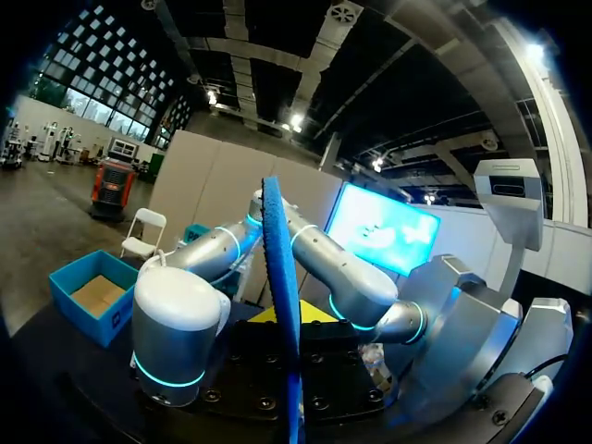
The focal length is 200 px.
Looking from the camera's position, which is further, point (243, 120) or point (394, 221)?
point (243, 120)

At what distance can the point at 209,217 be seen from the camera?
225.0 centimetres

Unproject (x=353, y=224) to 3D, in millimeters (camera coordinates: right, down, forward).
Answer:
(591, -23, 1887)

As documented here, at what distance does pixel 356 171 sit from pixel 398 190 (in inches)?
70.78

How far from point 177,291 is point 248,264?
5.686ft

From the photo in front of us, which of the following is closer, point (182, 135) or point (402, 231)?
point (402, 231)

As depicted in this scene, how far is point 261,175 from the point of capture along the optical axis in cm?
222.0

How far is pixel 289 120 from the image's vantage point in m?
6.107

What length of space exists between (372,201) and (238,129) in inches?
255.00

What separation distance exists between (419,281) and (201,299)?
0.566 meters

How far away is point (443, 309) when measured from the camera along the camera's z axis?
0.347 metres

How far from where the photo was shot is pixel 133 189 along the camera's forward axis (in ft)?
12.895

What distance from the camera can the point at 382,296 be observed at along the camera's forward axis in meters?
0.326

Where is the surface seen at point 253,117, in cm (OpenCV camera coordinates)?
(-148.0, -400.2, 623.9)

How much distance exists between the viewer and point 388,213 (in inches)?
68.08

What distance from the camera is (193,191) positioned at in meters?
2.222

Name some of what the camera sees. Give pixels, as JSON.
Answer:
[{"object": "insole", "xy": [281, 304]}]

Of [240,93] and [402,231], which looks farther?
[240,93]
